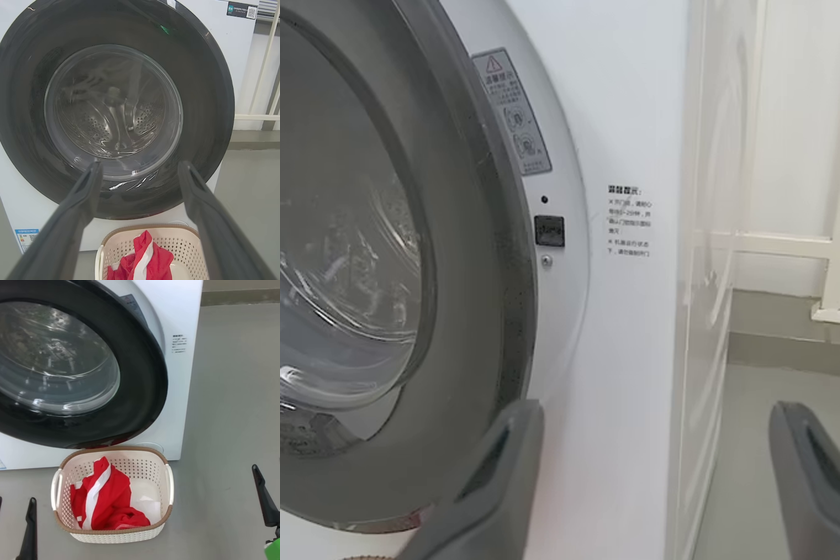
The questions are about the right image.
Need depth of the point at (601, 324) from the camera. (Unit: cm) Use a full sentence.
The point at (601, 324) appears at a camera distance of 43.4 cm.

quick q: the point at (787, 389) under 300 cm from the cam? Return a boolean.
true

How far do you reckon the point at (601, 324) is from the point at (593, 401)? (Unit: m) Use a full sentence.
The distance from the point at (601, 324) to the point at (593, 401) is 0.066 m.

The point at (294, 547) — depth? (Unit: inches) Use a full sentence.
Relative to the camera, the point at (294, 547) sits at a depth of 25.8 in.

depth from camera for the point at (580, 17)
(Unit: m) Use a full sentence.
Seen from the camera, the point at (580, 17) lies at a depth of 0.380 m.

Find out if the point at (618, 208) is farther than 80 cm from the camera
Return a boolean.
false

